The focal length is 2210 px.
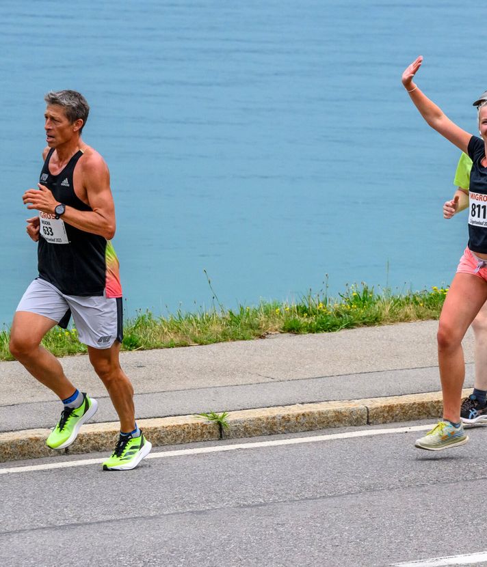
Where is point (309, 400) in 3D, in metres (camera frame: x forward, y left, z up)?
(13.89, -0.41, -0.74)

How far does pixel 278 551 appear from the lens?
909 cm

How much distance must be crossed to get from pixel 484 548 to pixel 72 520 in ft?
6.68

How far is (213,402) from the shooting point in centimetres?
1389

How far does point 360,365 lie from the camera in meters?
15.8

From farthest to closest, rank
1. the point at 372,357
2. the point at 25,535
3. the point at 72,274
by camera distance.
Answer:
the point at 372,357 > the point at 72,274 > the point at 25,535

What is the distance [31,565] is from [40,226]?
3.04 meters

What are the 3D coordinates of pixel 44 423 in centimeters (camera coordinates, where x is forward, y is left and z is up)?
(1298, 117, -82)

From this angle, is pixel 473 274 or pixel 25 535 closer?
pixel 25 535

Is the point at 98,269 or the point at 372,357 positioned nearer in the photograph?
the point at 98,269

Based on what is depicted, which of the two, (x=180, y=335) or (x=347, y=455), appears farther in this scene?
(x=180, y=335)

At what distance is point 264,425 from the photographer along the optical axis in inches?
522

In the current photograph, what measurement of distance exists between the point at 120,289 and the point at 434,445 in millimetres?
1885

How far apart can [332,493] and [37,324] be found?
1844 mm

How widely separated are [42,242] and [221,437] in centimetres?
198

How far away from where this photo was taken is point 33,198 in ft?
36.3

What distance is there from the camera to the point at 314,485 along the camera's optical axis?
434 inches

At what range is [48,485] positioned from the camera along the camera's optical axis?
11.3m

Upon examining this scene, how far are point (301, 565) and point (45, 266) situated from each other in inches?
137

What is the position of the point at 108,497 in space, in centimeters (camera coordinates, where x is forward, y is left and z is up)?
(1076, 66, -104)

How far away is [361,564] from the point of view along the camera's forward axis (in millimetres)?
8766

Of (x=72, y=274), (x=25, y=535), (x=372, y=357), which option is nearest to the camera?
(x=25, y=535)

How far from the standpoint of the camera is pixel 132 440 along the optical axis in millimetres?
11875
